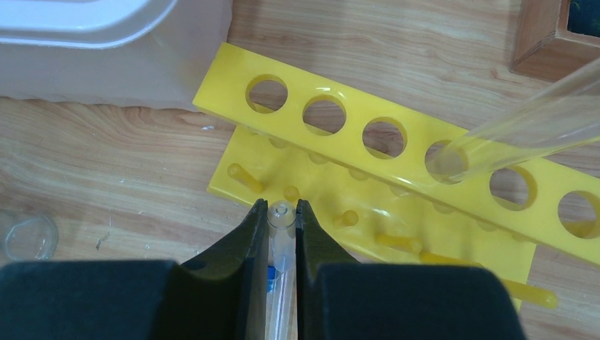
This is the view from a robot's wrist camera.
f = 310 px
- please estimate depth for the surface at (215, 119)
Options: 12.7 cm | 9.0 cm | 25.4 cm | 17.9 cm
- 25.4 cm
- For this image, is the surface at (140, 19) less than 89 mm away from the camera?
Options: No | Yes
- No
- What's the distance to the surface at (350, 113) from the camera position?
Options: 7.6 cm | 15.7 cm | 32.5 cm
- 15.7 cm
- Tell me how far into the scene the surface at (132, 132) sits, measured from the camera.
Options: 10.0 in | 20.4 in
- 10.0 in
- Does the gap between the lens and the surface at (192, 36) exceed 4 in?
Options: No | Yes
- Yes
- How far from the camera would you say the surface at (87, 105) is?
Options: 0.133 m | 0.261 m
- 0.261 m
